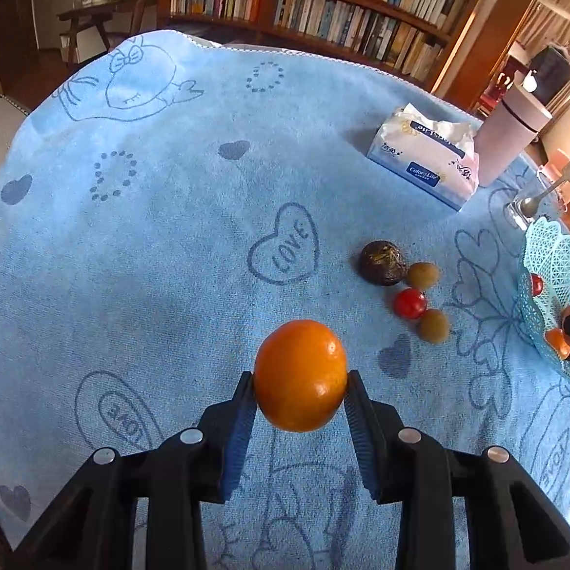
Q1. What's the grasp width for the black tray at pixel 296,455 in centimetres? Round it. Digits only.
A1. Not in the image.

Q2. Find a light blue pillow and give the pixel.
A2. No light blue pillow in view.

Q3. Where in the image can you see a round orange?
A3. 300,375

